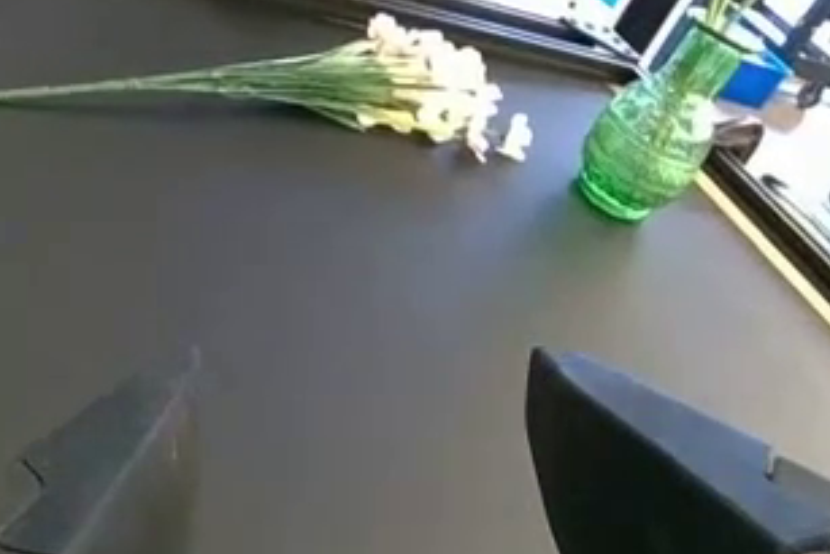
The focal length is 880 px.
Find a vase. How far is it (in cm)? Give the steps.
Location: (650, 139)
Edges: (607, 215), (714, 30)
Size in pixels = sqrt((714 - 607)^2 + (215 - 30)^2) = 214 px
Physical size: about 13.3 cm
Distance = focal length * physical size / size in pixels = 880 * 13.3 / 214 = 54.7 cm
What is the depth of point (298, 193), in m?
0.478
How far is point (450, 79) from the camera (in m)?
0.594
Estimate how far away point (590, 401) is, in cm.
8.9
